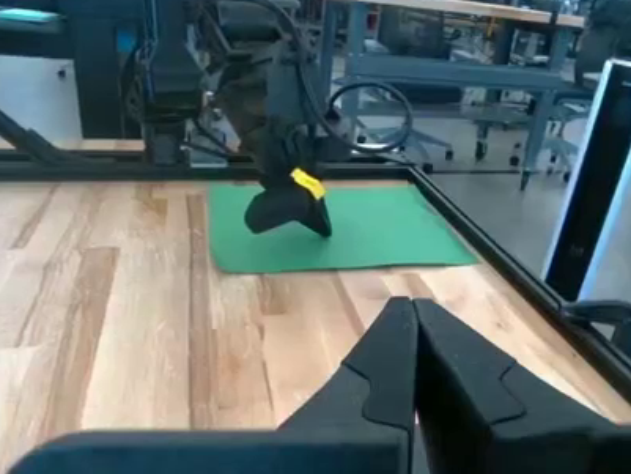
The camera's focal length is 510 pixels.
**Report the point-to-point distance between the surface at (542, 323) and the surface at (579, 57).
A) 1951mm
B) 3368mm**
B

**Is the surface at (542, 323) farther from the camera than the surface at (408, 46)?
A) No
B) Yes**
A

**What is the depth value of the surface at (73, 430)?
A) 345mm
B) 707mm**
A

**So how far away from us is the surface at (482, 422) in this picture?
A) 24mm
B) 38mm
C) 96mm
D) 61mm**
D

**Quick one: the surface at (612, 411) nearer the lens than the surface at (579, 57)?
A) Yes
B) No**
A

